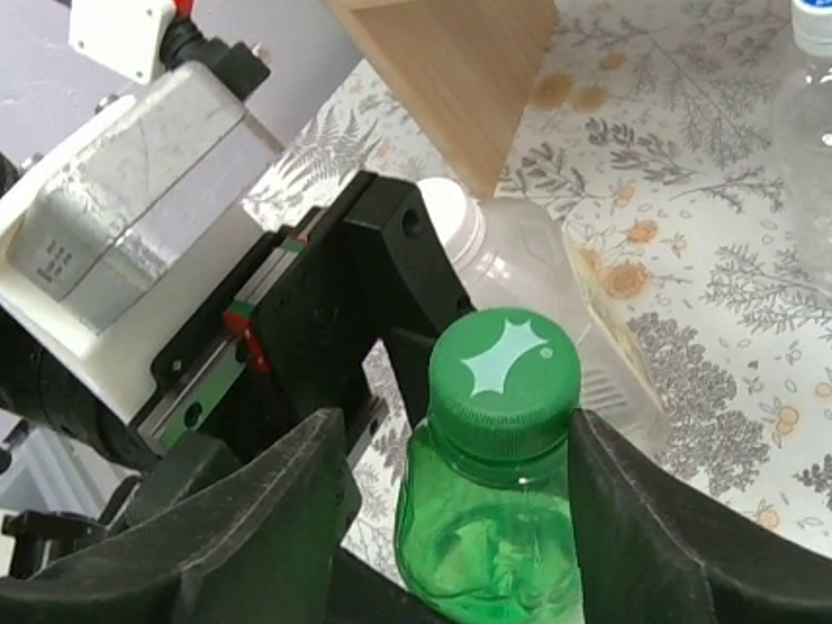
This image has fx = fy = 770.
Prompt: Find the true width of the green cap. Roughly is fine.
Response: approx. 3 centimeters

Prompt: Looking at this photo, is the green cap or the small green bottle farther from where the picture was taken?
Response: the small green bottle

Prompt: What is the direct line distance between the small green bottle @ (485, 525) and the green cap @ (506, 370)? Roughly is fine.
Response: approx. 4 centimeters

